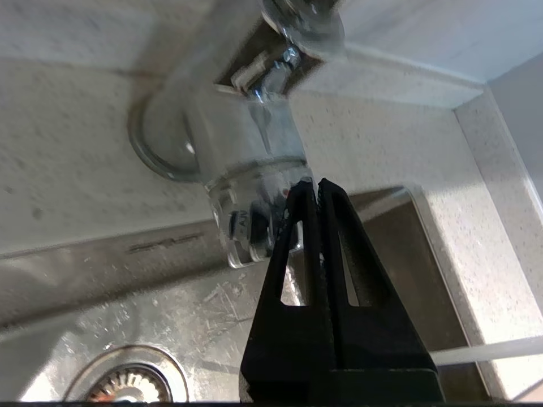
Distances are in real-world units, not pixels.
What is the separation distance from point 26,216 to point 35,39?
8.8 centimetres

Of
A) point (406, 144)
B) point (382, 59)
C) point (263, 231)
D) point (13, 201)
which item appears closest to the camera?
point (263, 231)

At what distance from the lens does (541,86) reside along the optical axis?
1.356 feet

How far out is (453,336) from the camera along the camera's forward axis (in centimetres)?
36.6

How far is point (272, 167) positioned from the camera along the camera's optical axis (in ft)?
0.476

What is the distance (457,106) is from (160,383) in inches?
18.71

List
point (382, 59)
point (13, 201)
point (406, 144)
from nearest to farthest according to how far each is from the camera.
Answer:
point (13, 201), point (382, 59), point (406, 144)

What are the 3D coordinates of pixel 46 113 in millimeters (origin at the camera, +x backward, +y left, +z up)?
(-195, 117, 47)

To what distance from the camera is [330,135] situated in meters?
0.338

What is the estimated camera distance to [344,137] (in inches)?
13.74

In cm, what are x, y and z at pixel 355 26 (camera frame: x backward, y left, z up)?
(-26.5, -6.1, 12.8)

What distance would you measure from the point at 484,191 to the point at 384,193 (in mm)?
181

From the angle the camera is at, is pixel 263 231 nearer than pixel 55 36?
Yes

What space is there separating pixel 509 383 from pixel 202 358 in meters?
0.329

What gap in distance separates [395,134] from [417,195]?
71 mm

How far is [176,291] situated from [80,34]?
284 millimetres

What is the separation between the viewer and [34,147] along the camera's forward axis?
186mm

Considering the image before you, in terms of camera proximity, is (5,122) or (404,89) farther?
(404,89)

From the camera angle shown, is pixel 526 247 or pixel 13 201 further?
pixel 526 247

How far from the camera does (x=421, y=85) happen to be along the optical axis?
1.254 ft

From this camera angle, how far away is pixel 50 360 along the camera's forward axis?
0.320 meters

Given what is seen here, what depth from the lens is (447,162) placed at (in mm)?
440

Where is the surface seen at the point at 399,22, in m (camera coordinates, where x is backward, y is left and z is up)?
(-0.273, -0.096, 0.136)
